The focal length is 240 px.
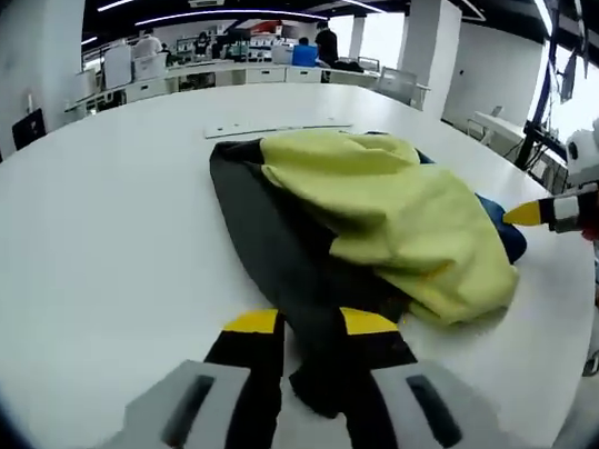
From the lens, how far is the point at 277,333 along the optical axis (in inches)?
3.73

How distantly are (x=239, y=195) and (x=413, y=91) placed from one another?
295.1cm

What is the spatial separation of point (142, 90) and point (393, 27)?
514.1 centimetres

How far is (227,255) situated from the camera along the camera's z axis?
173mm

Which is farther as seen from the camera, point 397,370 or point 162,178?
point 162,178

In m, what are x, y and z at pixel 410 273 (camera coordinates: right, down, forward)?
(0.073, 0.033, 0.140)

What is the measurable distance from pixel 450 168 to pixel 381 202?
286mm

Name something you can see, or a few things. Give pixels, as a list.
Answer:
- broad white tabletop (86,229)

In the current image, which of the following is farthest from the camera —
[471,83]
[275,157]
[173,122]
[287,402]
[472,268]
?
[471,83]

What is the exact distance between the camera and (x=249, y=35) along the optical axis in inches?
160.25

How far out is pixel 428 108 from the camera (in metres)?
3.540

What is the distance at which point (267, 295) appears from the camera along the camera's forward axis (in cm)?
14.2

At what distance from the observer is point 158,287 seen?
14.3cm

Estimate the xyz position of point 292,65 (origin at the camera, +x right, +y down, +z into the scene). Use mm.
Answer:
(-89, -1778, 2194)

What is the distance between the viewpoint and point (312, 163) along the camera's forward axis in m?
0.223

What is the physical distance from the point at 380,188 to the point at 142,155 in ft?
1.140

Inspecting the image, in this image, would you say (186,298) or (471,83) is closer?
(186,298)

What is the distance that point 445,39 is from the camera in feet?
8.526
